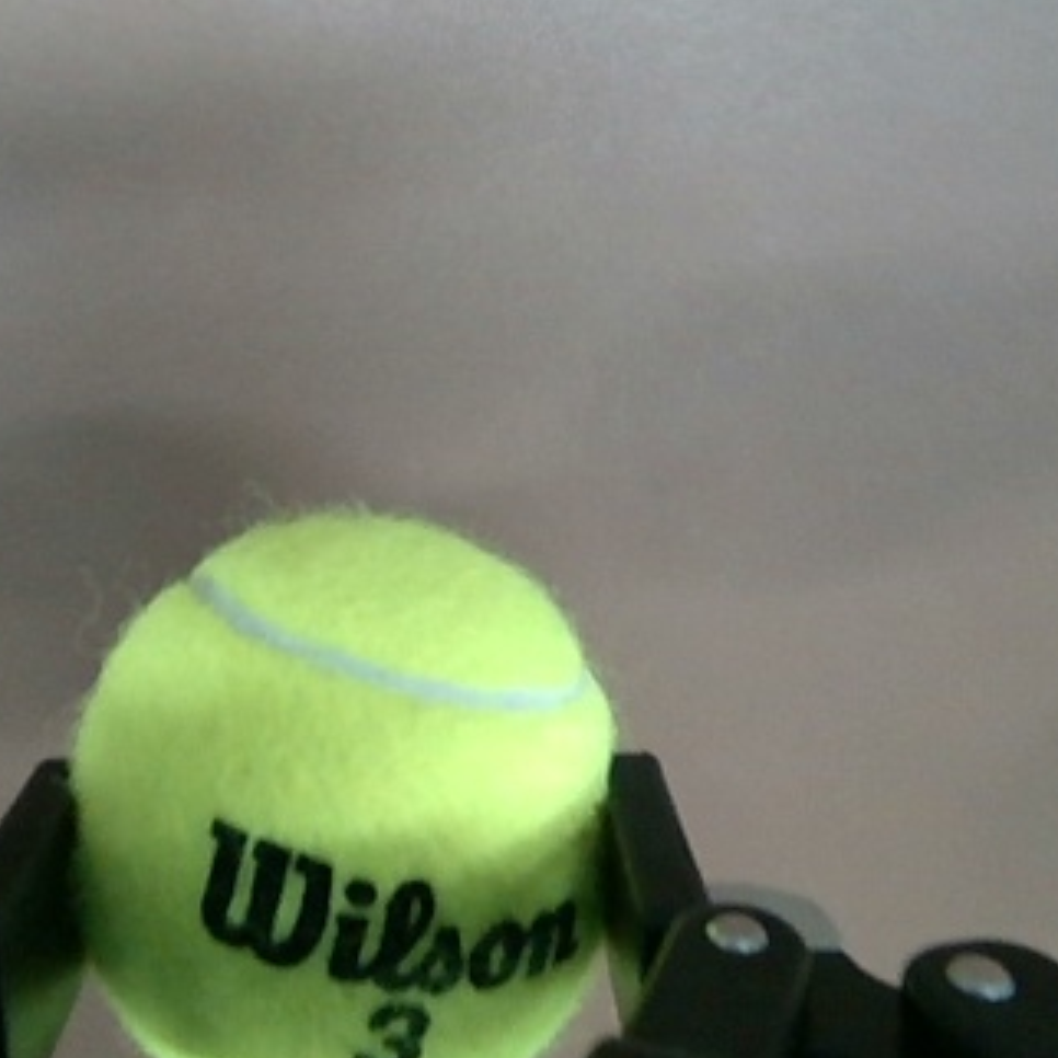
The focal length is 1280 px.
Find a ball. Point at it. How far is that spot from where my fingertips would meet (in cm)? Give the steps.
Where the fingertips would meet: pixel (347, 809), depth ≈ 16.4 cm
Ball: pixel (346, 734), depth ≈ 12.7 cm
Forward = object depth - fingertip depth = 12.7 - 16.4 = -3.7 cm
Right of the fingertips ≈ 0.2 cm
Down from the fingertips ≈ -2.1 cm
Distance = sqrt(forward^2 + right^2 + down^2) = sqrt((-3.7)^2 + 0.2^2 + (-2.1)^2) = 4.3 cm
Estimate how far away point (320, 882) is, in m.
0.124
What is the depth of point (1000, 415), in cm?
27.2
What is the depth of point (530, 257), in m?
0.260
